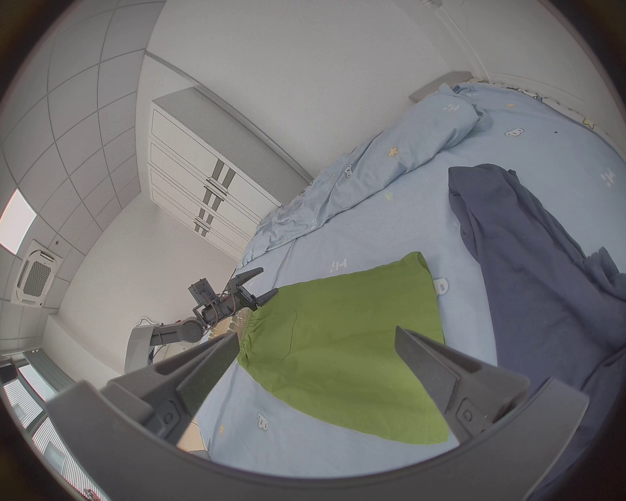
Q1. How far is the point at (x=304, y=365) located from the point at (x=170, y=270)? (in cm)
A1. 361.9 centimetres.

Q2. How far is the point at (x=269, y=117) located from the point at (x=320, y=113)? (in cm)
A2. 47.4 centimetres.

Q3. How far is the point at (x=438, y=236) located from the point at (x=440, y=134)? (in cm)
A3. 30.7 centimetres.

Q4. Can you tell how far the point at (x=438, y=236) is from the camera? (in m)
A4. 0.248 metres.

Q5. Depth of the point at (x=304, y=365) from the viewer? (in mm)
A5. 276 millimetres.

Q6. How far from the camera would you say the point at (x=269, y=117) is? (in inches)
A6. 49.0 inches.

